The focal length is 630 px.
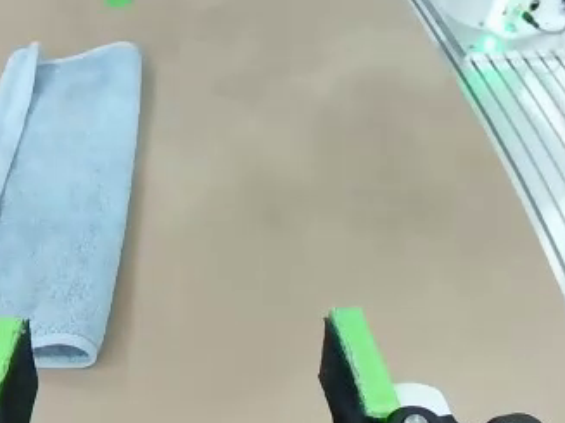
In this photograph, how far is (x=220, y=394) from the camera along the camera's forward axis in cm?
39.5

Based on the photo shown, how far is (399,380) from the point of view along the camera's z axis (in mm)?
404

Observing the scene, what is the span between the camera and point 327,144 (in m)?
0.55

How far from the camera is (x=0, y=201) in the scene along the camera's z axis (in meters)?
0.49

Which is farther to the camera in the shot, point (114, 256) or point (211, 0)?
point (211, 0)

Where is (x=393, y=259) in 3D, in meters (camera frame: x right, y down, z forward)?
(0.084, 0.037, 0.468)

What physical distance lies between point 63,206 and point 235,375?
205 mm

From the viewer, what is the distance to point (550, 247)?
2.147 feet

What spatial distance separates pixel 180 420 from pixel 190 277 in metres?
0.11

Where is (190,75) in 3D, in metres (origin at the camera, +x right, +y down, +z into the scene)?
(-0.089, -0.135, 0.605)

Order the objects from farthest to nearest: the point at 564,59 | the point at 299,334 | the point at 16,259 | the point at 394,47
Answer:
the point at 564,59, the point at 394,47, the point at 16,259, the point at 299,334

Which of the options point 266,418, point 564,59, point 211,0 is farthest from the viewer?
point 564,59

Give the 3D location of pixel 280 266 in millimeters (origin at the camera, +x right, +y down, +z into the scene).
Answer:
(-1, 41, 461)

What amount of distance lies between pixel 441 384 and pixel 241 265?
0.17m

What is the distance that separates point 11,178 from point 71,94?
11.7 cm

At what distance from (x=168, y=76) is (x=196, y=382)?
32.3cm

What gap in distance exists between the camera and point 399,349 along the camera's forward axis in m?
0.42

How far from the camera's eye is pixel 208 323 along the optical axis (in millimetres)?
428

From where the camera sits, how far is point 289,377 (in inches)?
15.97

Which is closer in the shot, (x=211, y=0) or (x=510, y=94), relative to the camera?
(x=211, y=0)

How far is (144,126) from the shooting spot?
55.5 centimetres

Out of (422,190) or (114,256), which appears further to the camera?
(422,190)

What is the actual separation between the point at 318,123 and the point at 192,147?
116mm
